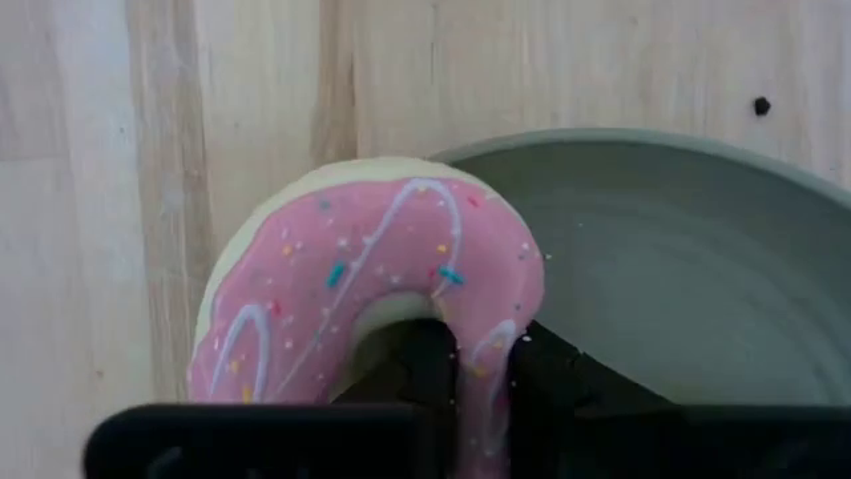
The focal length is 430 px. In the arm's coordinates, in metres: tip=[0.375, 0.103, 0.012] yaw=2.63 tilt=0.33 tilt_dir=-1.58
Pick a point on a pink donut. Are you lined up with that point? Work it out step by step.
Pink donut: pixel (386, 226)
Spot straight below the gripper: (472, 303)
Offset right in the picture ~ -0.014 m
Offset up in the picture ~ 0.023 m
Picture right, in the arm's axes = (cos(yaw), sin(yaw)) = (cos(2.63), sin(2.63)) = (-0.872, 0.490)
Picture up, in the arm's axes = (-sin(yaw), cos(yaw)) = (-0.490, -0.872)
Move = offset right * picture right + offset up * picture up = -0.014 * (-0.872, 0.490) + 0.023 * (-0.490, -0.872) = (0.001, -0.027) m
Goal = tip + move = (0.375, 0.103) + (0.001, -0.027) = (0.376, 0.076) m
Length of the move = sqrt(0.001**2 + (-0.027)**2) = 0.027 m
Lined up (within 0.02 m)? 0.027 >= 0.02, so no
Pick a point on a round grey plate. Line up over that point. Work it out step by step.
Round grey plate: pixel (693, 234)
Spot straight below the gripper: (472, 303)
Offset right in the picture ~ 0.055 m
Offset up in the picture ~ 0.021 m
Picture right, in the arm's axes = (cos(yaw), sin(yaw)) = (cos(2.63), sin(2.63)) = (-0.872, 0.490)
Picture up, in the arm's axes = (-sin(yaw), cos(yaw)) = (-0.490, -0.872)
Move = offset right * picture right + offset up * picture up = 0.055 * (-0.872, 0.490) + 0.021 * (-0.490, -0.872) = (-0.058, 0.009) m
Goal = tip + move = (0.375, 0.103) + (-0.058, 0.009) = (0.317, 0.112) m
Length of the move = sqrt((-0.058)**2 + 0.009**2) = 0.059 m
Already lined up (within 0.02 m)? 0.059 >= 0.02, so no
